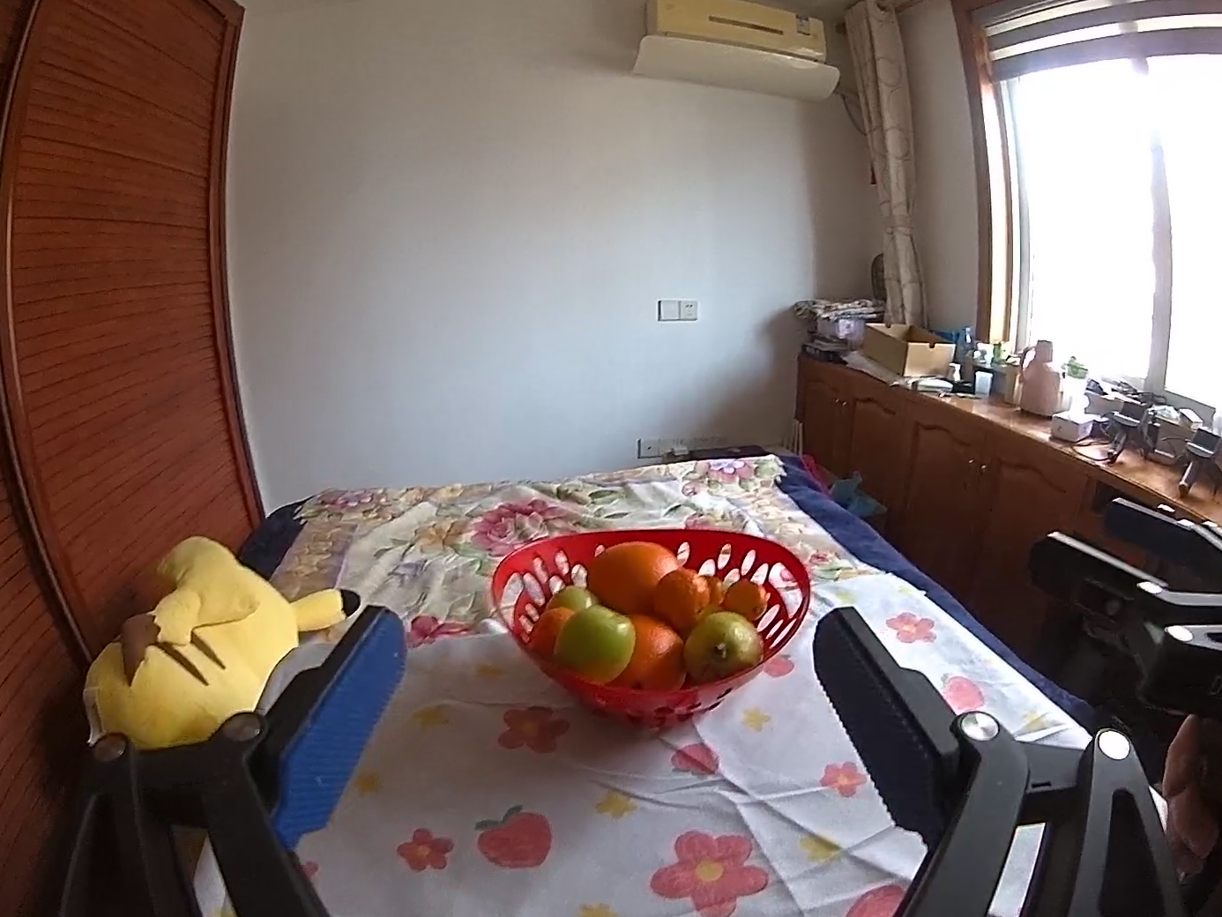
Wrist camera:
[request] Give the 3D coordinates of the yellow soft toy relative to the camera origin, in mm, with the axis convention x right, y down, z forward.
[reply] (-503, 241, 471)
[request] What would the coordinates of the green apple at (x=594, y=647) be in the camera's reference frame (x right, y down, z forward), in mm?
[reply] (-11, 114, 320)
